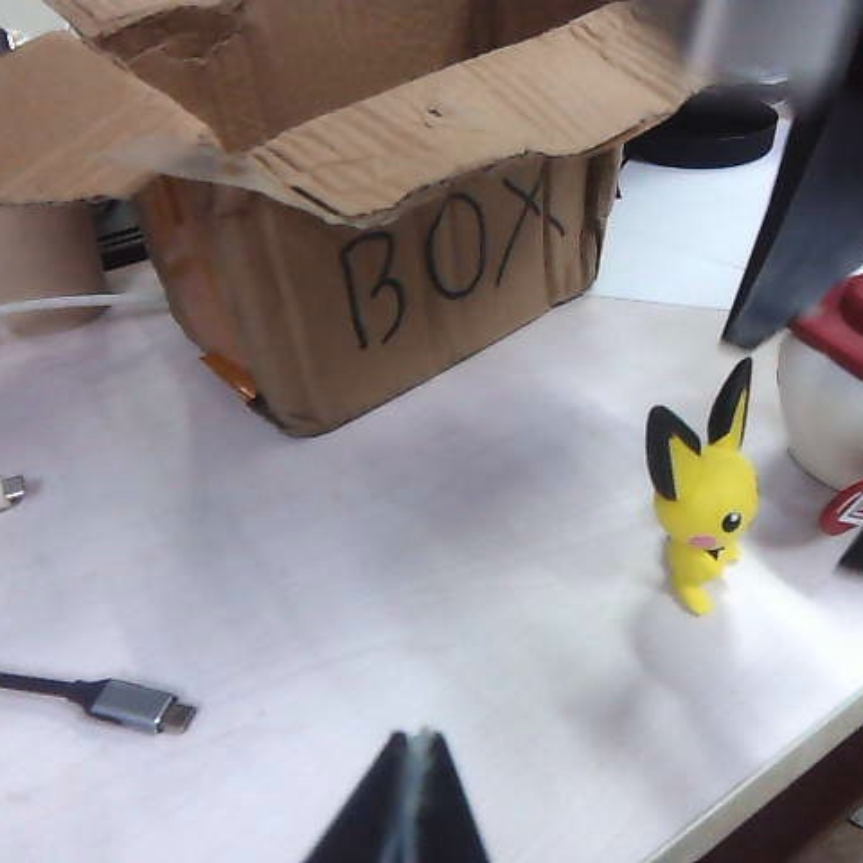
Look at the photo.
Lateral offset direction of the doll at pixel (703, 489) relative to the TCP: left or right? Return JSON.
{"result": "right"}

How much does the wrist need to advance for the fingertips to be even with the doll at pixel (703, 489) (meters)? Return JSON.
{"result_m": 0.13}

